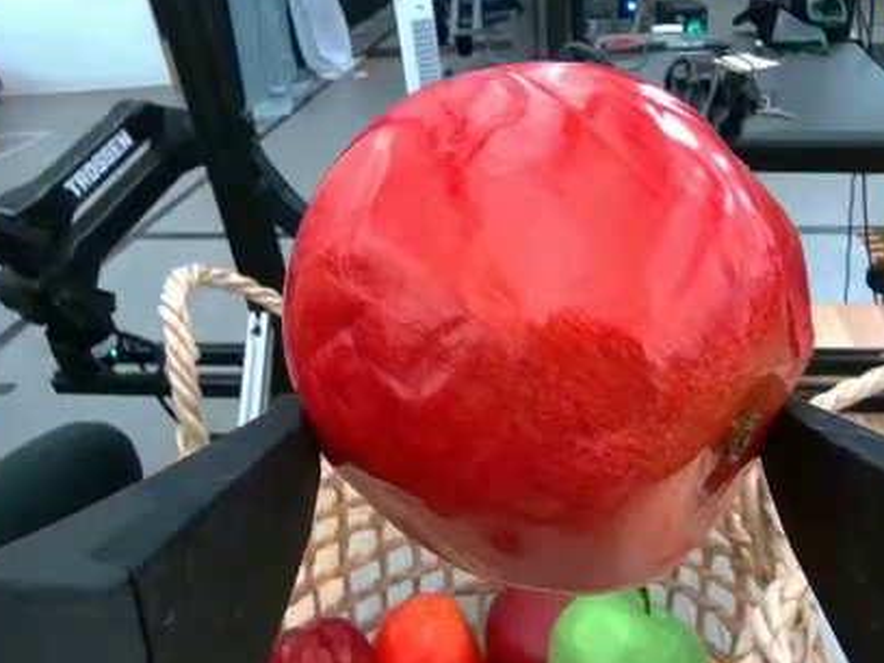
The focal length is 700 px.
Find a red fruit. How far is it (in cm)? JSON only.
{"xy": [549, 310], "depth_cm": 8.0}
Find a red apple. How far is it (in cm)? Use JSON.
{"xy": [525, 609], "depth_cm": 40.6}
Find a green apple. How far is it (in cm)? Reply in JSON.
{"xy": [627, 644], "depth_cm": 33.0}
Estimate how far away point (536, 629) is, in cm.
39.5
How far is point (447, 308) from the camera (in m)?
0.082
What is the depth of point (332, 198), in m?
0.094
